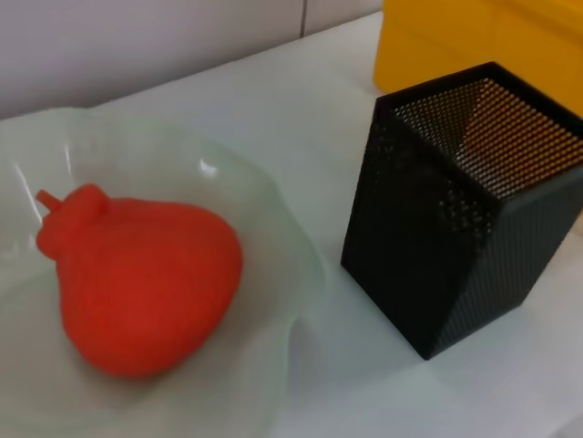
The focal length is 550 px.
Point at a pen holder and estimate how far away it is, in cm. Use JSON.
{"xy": [468, 200], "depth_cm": 20.9}
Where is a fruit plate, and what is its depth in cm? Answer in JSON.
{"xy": [225, 392], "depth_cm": 24.7}
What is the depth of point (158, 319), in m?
0.23
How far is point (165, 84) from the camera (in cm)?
42.8
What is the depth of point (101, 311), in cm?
22.7
